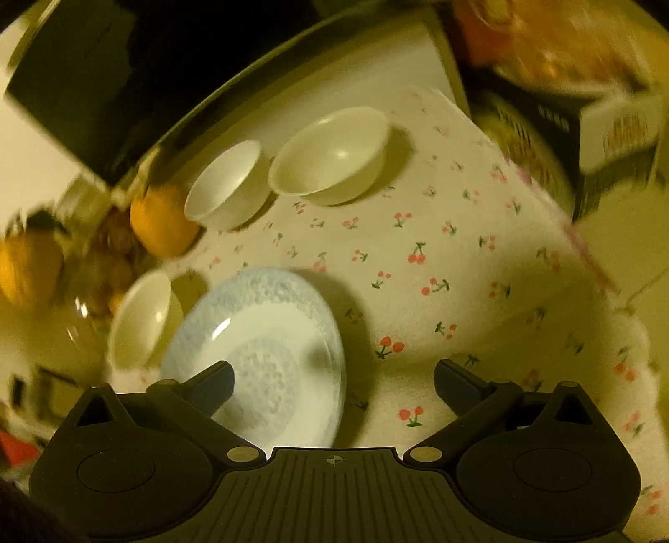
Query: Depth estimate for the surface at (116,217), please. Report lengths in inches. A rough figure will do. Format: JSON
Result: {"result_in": 15}
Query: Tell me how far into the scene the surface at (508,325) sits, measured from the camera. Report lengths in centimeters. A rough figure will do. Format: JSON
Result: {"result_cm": 15}
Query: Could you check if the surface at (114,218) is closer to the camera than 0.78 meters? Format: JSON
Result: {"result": true}
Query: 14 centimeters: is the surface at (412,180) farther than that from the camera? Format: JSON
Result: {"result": true}
